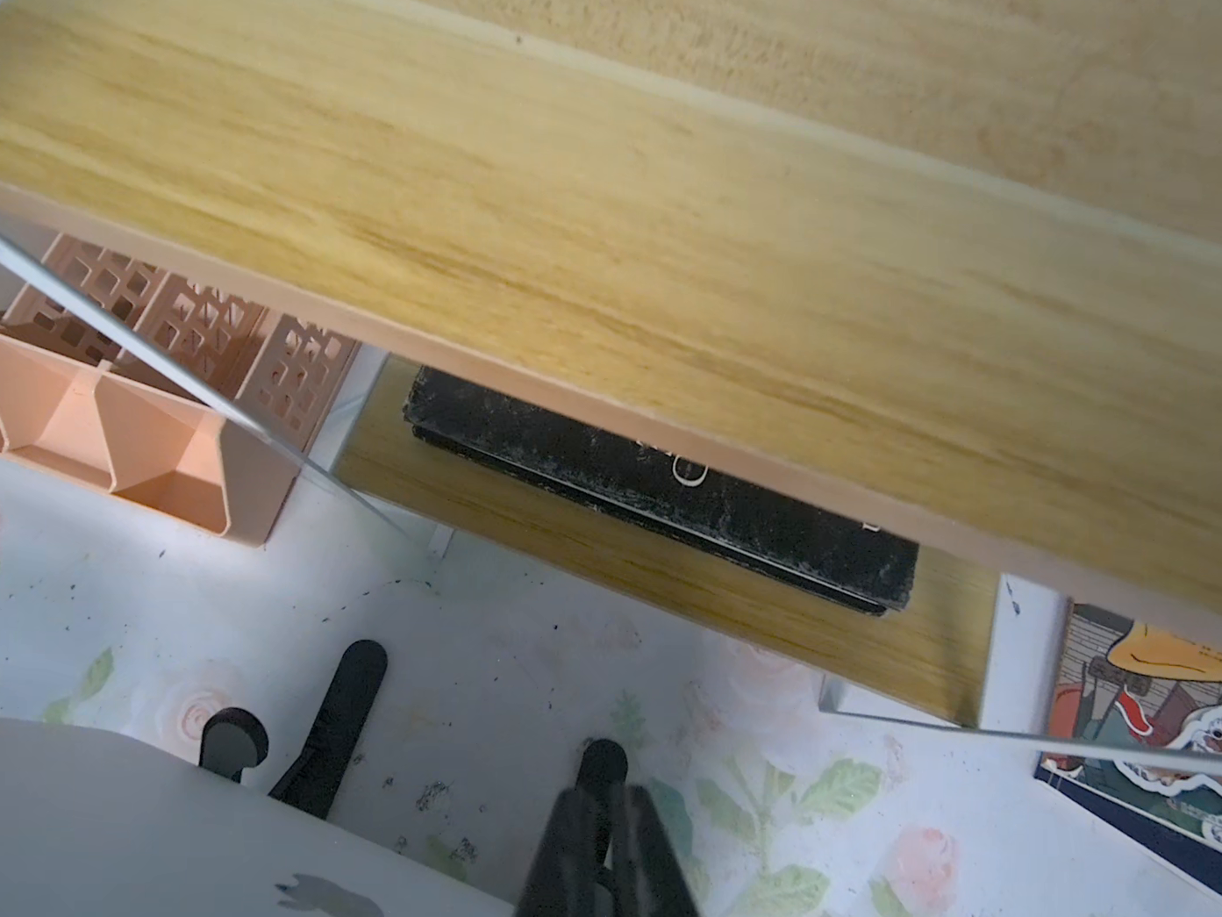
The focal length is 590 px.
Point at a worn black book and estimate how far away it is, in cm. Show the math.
Position in the image: (782, 537)
Opposite edges: (409, 397), (911, 585)
Apparent size = sqrt((911 - 409)^2 + (585 - 397)^2) = 536 px
True size ≈ 21.5 cm
Distance from the camera = focal length * true size / apparent size = 590 * 21.5 / 536 = 23.7 cm
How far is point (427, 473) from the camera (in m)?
0.267
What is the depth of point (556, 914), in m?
0.068
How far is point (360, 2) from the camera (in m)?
0.110
